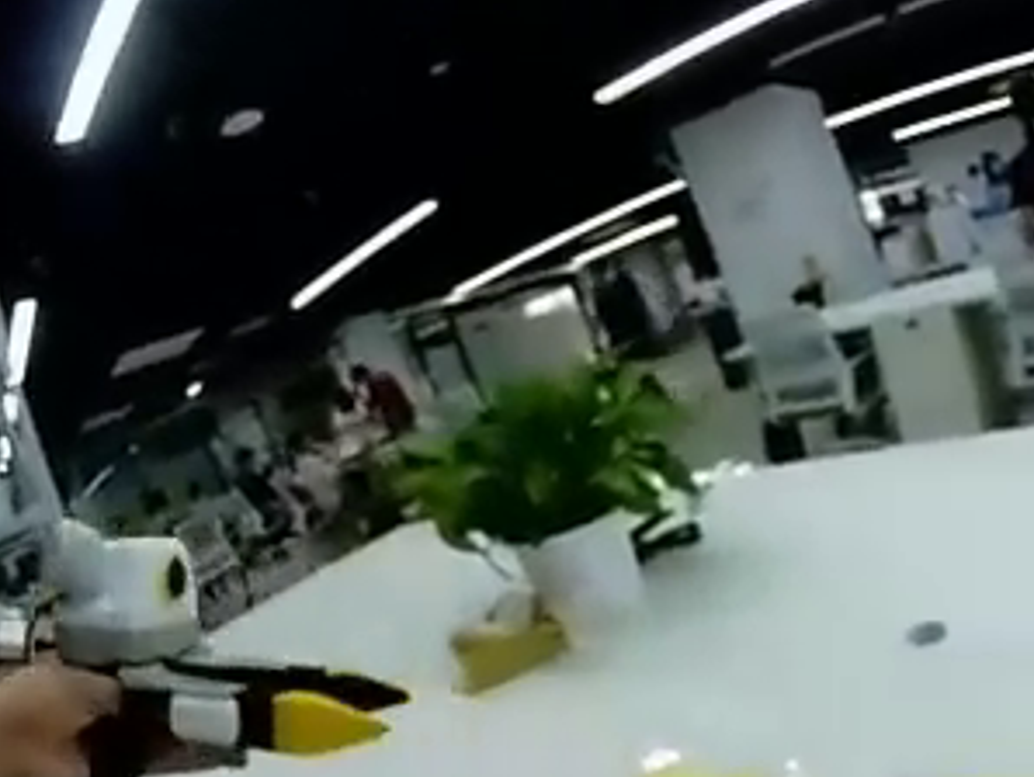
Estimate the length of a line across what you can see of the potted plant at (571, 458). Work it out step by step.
Physical size ≈ 27.2 cm
Endpoints: (509, 546), (634, 371)
Apparent size = √((634 - 509)² + (546 - 371)²) = 215 px
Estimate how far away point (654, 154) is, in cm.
552.1
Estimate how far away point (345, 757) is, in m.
0.795
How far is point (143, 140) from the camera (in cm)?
290.8
